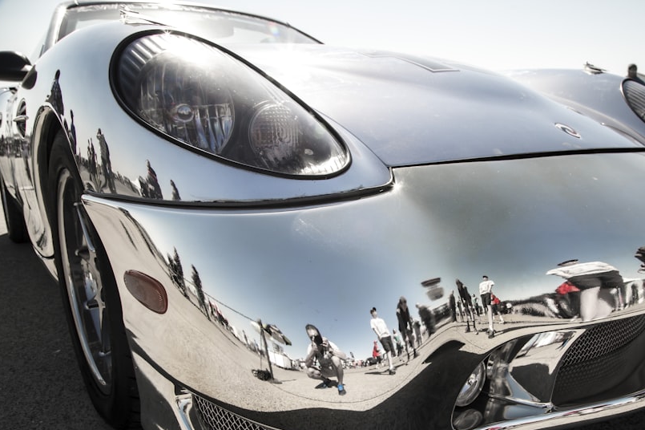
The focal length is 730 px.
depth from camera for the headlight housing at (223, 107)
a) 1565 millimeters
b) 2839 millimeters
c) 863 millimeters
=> a)
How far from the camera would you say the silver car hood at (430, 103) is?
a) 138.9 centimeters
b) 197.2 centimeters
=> b)
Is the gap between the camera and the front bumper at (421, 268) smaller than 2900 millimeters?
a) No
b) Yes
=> b)
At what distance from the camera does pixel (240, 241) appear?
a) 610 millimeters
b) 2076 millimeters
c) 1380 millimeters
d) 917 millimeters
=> c)
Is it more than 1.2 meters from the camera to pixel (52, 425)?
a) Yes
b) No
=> a)
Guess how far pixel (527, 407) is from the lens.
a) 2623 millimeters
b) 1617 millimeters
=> b)
